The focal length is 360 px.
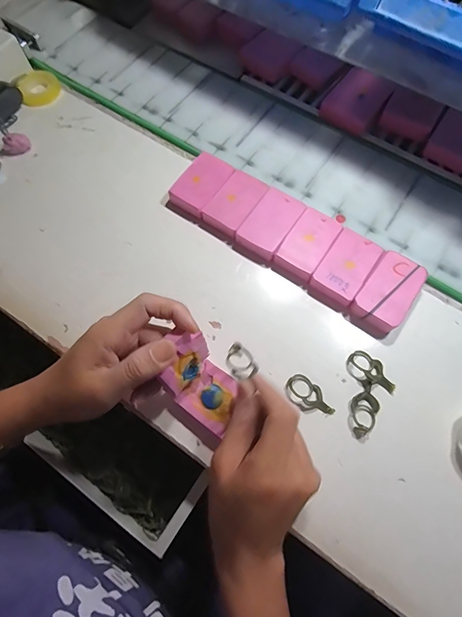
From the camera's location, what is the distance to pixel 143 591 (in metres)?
0.30

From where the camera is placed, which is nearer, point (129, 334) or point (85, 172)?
point (129, 334)

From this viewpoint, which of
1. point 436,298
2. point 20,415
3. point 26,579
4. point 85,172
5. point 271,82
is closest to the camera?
point 26,579

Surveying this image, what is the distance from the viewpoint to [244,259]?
378mm

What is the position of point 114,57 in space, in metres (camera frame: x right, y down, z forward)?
(-0.150, -0.322, 0.468)

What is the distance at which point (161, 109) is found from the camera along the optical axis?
17.30 inches

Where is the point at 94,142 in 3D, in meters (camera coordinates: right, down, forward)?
(-0.160, -0.195, 0.429)

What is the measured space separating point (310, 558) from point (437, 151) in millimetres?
483

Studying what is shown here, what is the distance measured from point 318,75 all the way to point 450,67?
17.2cm

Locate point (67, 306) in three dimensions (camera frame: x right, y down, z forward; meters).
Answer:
(-0.164, -0.002, 0.365)

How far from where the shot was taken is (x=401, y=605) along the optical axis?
0.28 m

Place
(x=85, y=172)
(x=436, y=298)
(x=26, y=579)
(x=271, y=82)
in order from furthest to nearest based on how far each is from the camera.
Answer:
(x=271, y=82) → (x=85, y=172) → (x=436, y=298) → (x=26, y=579)

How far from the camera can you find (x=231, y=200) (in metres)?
0.38

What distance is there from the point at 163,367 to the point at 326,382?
0.16 m

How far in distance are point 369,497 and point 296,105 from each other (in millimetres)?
432

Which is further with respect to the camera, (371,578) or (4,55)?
(4,55)

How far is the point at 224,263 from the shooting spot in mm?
377

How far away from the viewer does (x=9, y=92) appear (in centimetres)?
42.3

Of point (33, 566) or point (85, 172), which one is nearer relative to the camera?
point (33, 566)

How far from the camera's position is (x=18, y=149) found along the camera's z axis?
1.378ft

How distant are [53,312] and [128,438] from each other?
0.15 metres

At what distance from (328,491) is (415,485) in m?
0.07

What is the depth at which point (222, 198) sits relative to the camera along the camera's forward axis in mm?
379
